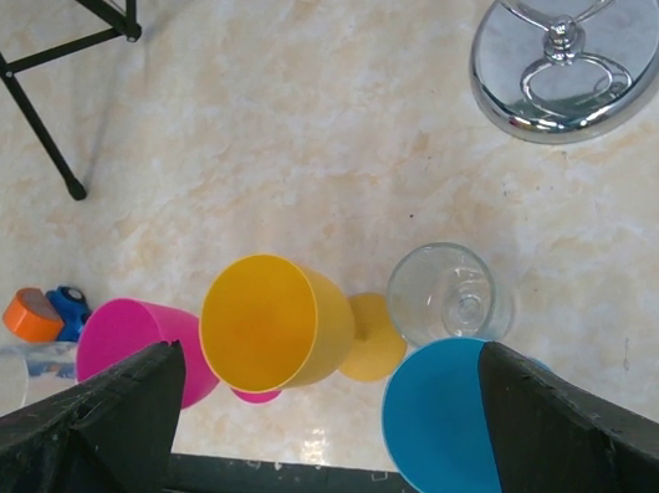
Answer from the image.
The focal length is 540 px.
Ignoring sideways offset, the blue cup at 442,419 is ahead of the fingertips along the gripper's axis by 1.7 in.
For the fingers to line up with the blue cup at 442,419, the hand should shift 2.2 in right.
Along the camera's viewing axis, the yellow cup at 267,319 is 13.8 in out.
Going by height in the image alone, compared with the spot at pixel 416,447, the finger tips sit higher.
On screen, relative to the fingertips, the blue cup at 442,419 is lower.
